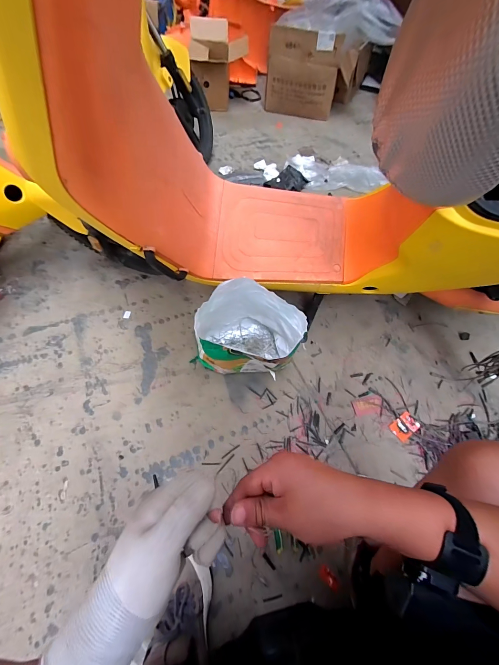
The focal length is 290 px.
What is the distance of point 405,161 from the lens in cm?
37.6

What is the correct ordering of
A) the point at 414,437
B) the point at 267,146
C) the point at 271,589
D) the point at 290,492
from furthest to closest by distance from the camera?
the point at 267,146
the point at 414,437
the point at 271,589
the point at 290,492

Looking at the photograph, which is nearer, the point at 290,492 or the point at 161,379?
the point at 290,492

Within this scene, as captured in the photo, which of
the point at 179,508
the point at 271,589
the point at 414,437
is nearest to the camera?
the point at 179,508

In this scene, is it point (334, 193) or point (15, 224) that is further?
point (334, 193)

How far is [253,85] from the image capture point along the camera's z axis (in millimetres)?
1780

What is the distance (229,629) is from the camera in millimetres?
601

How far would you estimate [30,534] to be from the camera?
66.1 cm

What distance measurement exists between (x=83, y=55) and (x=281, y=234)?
555mm

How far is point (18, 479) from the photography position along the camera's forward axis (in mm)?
711

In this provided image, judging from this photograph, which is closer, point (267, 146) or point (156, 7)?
point (267, 146)

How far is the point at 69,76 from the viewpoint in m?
0.254

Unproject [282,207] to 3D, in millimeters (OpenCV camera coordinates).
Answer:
(85, -320, 752)

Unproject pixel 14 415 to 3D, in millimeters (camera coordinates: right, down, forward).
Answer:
(-622, 219, 778)

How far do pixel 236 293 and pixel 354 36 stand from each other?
1.442 metres

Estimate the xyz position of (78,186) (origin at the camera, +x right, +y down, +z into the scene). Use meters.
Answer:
(-0.227, -0.194, 0.390)

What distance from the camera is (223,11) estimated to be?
1.655m

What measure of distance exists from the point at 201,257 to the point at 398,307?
70.4cm

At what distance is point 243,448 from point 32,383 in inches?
24.19

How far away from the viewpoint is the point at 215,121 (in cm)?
153.0

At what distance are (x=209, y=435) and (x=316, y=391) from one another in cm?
32.4

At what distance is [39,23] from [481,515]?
1.742ft

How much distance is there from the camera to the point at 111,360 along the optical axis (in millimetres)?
868
